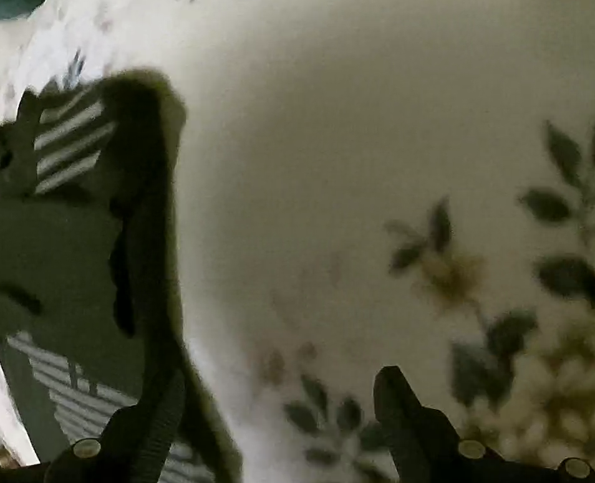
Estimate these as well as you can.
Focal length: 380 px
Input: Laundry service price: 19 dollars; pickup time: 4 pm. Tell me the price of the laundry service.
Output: The laundry service costs 19 dollars.
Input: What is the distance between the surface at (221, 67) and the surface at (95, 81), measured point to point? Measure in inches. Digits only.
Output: 4.8
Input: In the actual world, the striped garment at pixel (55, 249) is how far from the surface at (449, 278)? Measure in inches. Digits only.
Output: 11.3
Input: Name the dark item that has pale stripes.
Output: It looks like a piece of clothing or similar fabric item.
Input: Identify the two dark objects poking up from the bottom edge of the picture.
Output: They are the fingers of a gripper.
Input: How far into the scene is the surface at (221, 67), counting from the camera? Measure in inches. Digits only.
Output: 7.8
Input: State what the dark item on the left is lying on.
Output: It is lying on a cream cloth with a floral pattern.
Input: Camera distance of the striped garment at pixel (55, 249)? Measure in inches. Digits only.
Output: 11.0
